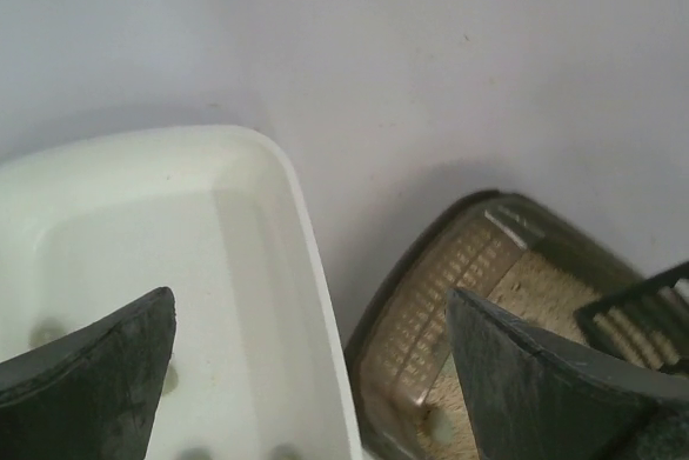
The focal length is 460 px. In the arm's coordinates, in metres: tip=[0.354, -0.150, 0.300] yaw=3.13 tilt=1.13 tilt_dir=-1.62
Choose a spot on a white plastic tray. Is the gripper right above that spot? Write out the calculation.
White plastic tray: pixel (68, 232)
Going straight down, the gripper lands at: (288, 338)
Error right in the image: about -0.206 m
Error up in the image: about 0.096 m
Image right, in the arm's axes = (cos(yaw), sin(yaw)) = (cos(3.13), sin(3.13)) = (-1.000, 0.012)
Image up, in the arm's axes = (-sin(yaw), cos(yaw)) = (-0.012, -1.000)
Move = error right * image right + error up * image up = -0.206 * (-1.000, 0.012) + 0.096 * (-0.012, -1.000) = (0.205, -0.098) m
New position = tip + move = (0.354, -0.150) + (0.205, -0.098) = (0.559, -0.248) m
Distance to move = sqrt(0.205^2 + (-0.098)^2) = 0.227 m
Lined up (within 0.02 m)? 0.227 >= 0.02, so no
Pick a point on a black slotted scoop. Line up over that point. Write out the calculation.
Black slotted scoop: pixel (637, 324)
Going straight down, the gripper lands at: (288, 338)
Error right in the image: about 0.240 m
Error up in the image: about 0.002 m
Image right, in the arm's axes = (cos(yaw), sin(yaw)) = (cos(3.13), sin(3.13)) = (-1.000, 0.012)
Image up, in the arm's axes = (-sin(yaw), cos(yaw)) = (-0.012, -1.000)
Move = error right * image right + error up * image up = 0.240 * (-1.000, 0.012) + 0.002 * (-0.012, -1.000) = (-0.240, 0.001) m
New position = tip + move = (0.354, -0.150) + (-0.240, 0.001) = (0.114, -0.149) m
Distance to move = sqrt((-0.240)^2 + 0.001^2) = 0.240 m
Already lined up (within 0.02 m)? 0.240 >= 0.02, so no
